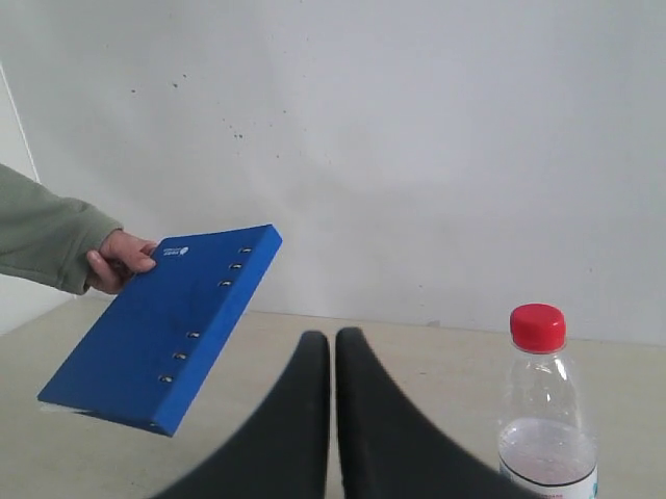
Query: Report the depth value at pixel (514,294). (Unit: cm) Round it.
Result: 72 centimetres
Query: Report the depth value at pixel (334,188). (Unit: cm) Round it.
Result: 79 centimetres
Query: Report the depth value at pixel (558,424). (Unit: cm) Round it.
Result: 33 centimetres
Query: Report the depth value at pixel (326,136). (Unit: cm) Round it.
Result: 76 centimetres
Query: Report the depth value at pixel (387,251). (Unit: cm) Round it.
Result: 79 centimetres
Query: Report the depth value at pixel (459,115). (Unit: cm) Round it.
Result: 67 centimetres
